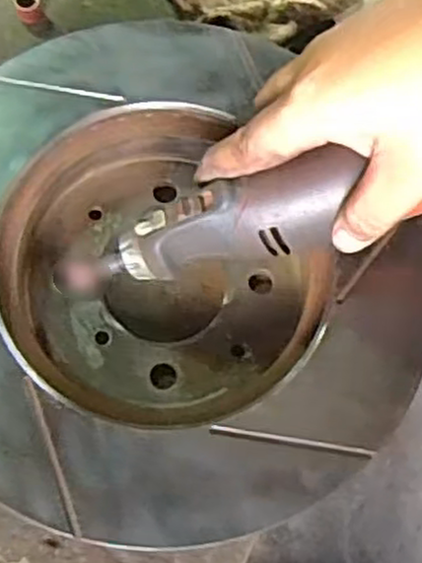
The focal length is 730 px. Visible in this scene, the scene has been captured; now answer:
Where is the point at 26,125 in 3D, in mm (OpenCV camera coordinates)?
(-90, -76, 358)

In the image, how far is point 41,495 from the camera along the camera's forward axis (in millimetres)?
303

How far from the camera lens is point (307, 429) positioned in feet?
1.048

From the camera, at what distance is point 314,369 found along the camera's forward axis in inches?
12.83

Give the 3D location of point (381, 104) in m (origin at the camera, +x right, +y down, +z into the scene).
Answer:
(0.059, -0.062, 0.256)

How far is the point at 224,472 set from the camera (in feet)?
1.029

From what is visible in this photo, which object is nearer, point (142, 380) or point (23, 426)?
point (23, 426)

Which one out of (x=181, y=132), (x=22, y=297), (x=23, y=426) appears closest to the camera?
(x=23, y=426)

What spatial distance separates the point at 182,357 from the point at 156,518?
0.086 meters

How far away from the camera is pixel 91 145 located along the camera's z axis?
371 millimetres

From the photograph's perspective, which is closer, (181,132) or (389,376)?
(389,376)

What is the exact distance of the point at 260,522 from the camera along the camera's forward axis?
0.308m

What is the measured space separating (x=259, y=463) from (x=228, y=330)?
0.078 m

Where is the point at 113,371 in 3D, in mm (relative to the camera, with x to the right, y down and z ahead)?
(-48, 45, 363)

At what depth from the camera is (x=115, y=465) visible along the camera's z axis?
12.24 inches

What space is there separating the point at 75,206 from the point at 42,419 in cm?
12.2

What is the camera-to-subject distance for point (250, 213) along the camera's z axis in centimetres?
31.1

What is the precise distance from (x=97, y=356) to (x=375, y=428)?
0.455 feet

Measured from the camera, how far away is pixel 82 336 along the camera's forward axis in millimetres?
367

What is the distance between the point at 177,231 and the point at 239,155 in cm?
4.4

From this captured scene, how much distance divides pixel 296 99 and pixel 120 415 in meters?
0.154

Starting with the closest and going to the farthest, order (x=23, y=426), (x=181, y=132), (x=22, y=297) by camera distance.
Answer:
(x=23, y=426) → (x=22, y=297) → (x=181, y=132)
